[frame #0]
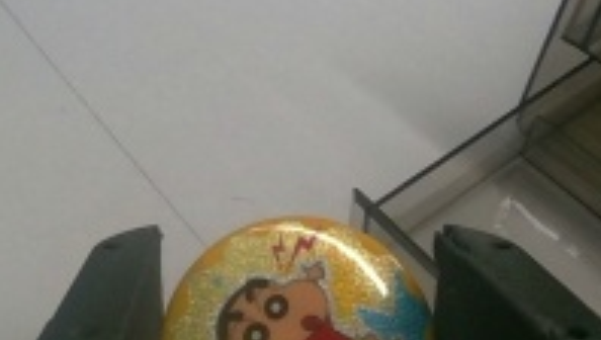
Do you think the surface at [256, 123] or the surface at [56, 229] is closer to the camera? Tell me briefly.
The surface at [56, 229].

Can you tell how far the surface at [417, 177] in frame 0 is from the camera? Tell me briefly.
Approximately 187 millimeters.

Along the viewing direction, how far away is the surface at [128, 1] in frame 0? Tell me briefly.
269 millimeters, roughly.

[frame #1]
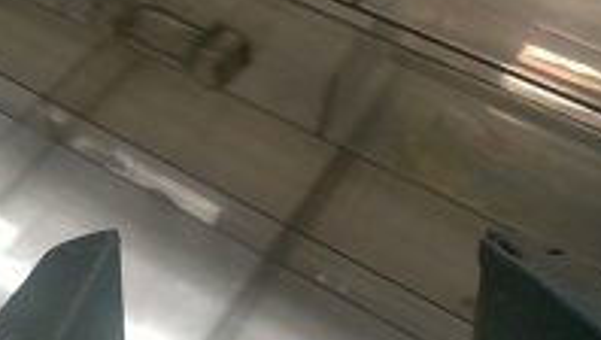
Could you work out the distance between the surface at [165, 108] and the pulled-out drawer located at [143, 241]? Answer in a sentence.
I get 42 millimeters.

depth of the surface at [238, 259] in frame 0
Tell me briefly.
Depth: 88 millimeters.

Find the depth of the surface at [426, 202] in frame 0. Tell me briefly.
Close to 208 millimeters.

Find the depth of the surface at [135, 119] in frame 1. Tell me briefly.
About 187 millimeters from the camera.

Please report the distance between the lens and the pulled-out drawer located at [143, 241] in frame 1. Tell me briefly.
About 167 millimeters.

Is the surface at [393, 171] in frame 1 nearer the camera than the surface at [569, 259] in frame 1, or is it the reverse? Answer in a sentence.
The surface at [569, 259] in frame 1 is nearer the lens.

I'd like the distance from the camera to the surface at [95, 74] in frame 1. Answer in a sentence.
The depth is 190 millimeters.

